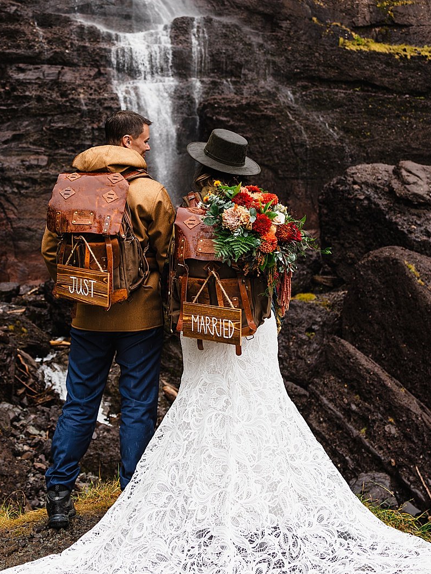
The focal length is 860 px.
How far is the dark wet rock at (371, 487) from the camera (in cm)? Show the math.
Edge pixels: (350, 483), (398, 506)
Actual size ≈ 43.4 cm
Size in the image = √((398 − 350)² + (506 − 483)²) = 53 px
Depth = focal length × actual size ÷ size in the image = 860 × 43.4 ÷ 53 = 704.2 cm
